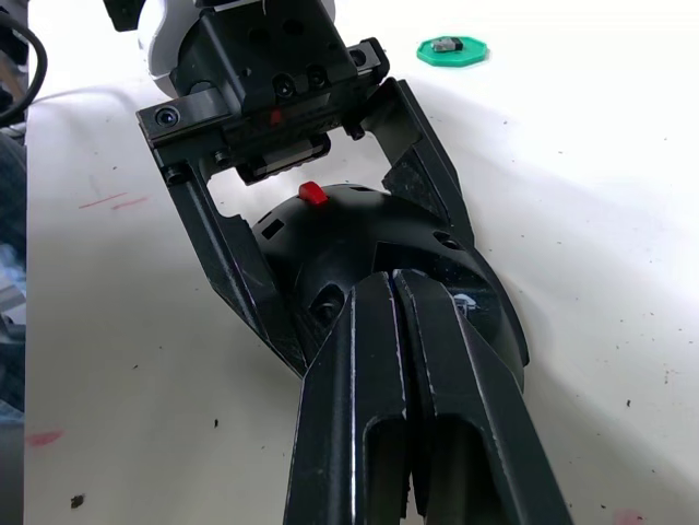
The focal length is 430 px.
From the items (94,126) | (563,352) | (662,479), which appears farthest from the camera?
(94,126)

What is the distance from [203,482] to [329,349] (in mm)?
68

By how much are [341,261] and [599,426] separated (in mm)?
79

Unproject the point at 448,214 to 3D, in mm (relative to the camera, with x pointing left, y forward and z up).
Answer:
(-32, 137, 14)

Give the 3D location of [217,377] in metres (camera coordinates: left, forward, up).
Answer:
(0.039, 0.125, -0.035)

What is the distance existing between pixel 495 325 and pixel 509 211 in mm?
74

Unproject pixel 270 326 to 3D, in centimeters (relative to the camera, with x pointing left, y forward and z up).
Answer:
(2.1, 11.3, -1.8)

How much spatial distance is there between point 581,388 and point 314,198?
9.4 centimetres

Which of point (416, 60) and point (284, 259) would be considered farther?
point (416, 60)

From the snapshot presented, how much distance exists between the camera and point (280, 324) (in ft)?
0.373

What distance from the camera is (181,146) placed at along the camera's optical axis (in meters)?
0.119

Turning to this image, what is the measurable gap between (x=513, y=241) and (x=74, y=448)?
0.508 ft

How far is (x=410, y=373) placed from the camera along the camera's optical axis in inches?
2.53

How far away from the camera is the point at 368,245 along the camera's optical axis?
0.378 ft

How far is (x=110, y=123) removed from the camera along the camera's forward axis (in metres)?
0.260

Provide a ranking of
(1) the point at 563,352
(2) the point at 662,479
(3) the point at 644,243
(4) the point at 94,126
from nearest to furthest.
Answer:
(2) the point at 662,479 → (1) the point at 563,352 → (3) the point at 644,243 → (4) the point at 94,126

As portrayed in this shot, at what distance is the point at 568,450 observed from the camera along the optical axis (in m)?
0.106

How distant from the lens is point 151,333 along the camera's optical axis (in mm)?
141

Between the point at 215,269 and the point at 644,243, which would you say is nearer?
the point at 215,269

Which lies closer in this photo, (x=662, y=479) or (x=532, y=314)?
(x=662, y=479)

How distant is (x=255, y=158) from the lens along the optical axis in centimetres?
14.6

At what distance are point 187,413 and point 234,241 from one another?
5.1cm

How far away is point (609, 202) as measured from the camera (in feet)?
0.553
